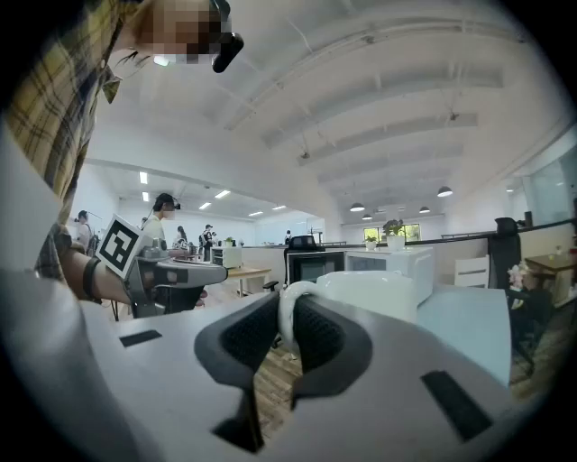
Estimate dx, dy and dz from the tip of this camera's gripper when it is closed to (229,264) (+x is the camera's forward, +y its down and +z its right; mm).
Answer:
(1464, 408, -737)

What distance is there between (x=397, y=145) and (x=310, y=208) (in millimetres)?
3504

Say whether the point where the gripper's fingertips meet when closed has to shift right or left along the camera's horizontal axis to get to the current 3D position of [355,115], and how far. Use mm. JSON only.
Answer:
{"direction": "right", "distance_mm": 1458}

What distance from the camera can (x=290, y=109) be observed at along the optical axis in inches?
89.60

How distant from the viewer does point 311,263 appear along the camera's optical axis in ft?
2.567

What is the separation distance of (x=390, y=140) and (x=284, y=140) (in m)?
2.884

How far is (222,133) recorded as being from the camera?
7.801 feet

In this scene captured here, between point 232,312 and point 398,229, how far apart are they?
72.6 centimetres

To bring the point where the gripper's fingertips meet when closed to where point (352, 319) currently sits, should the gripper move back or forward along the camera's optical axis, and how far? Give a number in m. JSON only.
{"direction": "back", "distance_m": 0.043}

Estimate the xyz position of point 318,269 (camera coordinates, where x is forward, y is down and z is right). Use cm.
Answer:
(78.9, 25.2, 17.5)

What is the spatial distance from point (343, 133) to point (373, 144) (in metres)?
0.993

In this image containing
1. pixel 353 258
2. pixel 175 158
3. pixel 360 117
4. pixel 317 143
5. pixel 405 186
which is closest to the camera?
pixel 353 258

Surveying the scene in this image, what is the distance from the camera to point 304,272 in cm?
77.6

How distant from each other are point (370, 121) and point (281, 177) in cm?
275.0

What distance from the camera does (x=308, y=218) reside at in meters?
6.035

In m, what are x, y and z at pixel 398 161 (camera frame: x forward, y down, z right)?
(3.436, -2.143, 3.493)

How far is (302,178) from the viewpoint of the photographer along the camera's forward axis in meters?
4.633

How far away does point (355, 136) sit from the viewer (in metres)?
3.103

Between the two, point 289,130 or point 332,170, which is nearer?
point 289,130

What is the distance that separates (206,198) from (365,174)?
640.4 cm

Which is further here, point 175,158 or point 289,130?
point 289,130

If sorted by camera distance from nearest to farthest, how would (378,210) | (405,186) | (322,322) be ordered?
(322,322)
(405,186)
(378,210)

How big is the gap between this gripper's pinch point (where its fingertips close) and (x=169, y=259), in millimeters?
204

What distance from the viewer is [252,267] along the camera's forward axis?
5.600 feet

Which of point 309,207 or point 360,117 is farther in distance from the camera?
point 309,207

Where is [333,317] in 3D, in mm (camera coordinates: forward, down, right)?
(69, 52, 25)

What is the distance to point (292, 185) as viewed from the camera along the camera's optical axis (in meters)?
4.266
